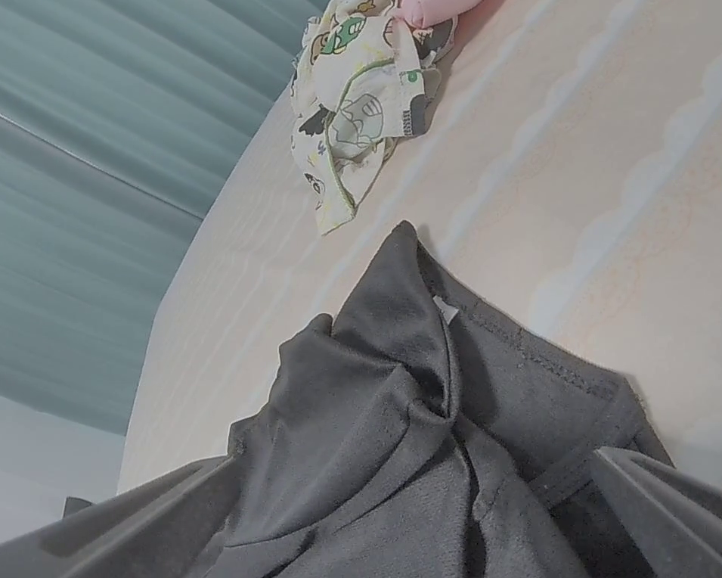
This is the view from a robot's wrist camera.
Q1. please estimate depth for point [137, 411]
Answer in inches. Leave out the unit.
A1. 38.1

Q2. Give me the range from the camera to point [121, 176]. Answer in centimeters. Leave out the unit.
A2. 148.3

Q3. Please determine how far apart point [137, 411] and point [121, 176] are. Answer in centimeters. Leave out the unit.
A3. 102.3

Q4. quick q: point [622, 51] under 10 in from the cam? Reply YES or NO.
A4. YES.

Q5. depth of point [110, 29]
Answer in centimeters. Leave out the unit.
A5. 116.0

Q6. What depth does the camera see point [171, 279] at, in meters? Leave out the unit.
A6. 1.820

